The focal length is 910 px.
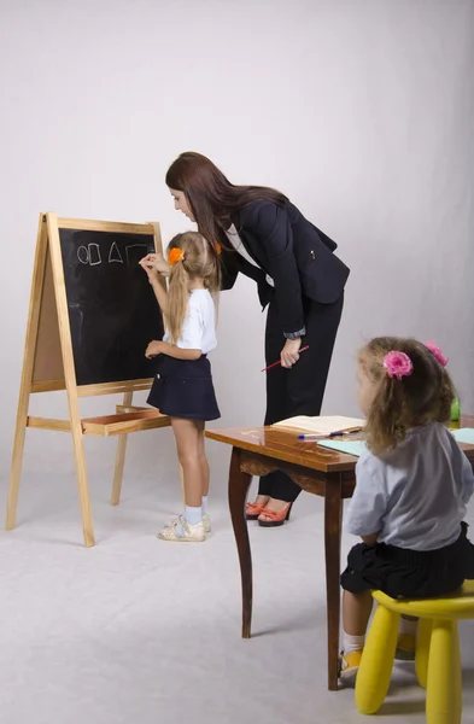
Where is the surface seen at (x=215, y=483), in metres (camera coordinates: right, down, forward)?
(-0.11, 0.63, 4.71)

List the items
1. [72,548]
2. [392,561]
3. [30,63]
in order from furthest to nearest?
[30,63], [72,548], [392,561]

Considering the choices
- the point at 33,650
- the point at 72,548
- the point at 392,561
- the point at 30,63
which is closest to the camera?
the point at 392,561

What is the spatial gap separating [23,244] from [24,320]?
15.9 inches

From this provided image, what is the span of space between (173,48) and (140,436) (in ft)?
6.74

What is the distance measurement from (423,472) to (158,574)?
4.74ft

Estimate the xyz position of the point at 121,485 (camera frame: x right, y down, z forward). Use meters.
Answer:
(-0.55, 0.58, 4.30)

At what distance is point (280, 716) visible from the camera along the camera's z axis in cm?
209

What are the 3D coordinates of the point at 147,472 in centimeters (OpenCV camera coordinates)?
(-47, 58, 482)

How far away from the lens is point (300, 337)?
12.1ft

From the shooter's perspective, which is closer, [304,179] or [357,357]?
[357,357]

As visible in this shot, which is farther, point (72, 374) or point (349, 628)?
point (72, 374)

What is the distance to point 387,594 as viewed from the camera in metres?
1.96

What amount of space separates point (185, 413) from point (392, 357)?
176cm

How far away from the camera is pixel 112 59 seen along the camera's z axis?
15.5 ft

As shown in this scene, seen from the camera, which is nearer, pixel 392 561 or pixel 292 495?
pixel 392 561

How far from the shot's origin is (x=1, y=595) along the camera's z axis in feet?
9.61

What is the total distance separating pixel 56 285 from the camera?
3.55 m

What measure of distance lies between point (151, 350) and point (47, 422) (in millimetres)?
508

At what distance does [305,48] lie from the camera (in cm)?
485

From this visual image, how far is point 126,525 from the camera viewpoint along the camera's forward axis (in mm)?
3799

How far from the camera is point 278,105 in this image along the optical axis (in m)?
4.83

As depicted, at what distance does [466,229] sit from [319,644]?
10.7 ft
